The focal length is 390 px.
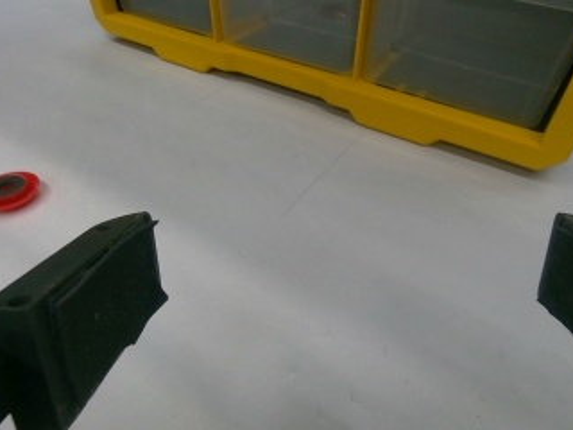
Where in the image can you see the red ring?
(8, 190)

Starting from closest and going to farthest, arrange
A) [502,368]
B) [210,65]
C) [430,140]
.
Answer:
[502,368]
[430,140]
[210,65]

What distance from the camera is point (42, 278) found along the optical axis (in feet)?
0.211

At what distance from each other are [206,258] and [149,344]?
0.045 meters

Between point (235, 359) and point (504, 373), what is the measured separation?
10.1 centimetres

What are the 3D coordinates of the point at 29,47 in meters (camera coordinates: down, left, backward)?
(-0.147, 0.225, -0.358)

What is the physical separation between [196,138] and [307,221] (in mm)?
102

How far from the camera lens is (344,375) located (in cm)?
14.2

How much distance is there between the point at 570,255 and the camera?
78 mm

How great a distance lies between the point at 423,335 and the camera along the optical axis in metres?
0.152

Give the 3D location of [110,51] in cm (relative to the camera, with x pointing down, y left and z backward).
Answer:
(-14.5, 15.5, -35.5)

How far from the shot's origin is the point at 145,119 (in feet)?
0.894

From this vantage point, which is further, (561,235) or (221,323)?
(221,323)

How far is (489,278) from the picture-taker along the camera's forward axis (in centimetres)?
17.1

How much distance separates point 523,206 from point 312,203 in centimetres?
11.7

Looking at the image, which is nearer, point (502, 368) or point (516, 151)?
point (502, 368)

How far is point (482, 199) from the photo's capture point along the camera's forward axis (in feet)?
0.688

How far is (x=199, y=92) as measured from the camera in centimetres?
30.2
